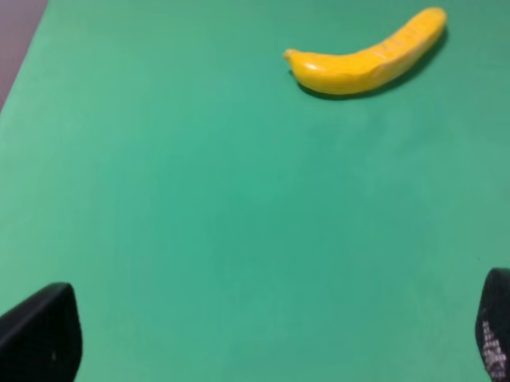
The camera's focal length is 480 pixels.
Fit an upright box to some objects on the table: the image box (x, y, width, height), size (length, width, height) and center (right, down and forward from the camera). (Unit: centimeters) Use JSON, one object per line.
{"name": "yellow banana", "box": [284, 7, 163, 88], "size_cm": [17.2, 6.3, 3.1], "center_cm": [12.0, -13.0, 47.7]}

